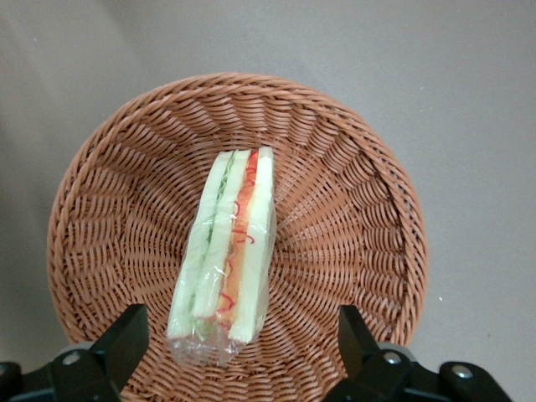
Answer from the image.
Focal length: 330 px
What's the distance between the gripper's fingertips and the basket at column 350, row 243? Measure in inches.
5.9

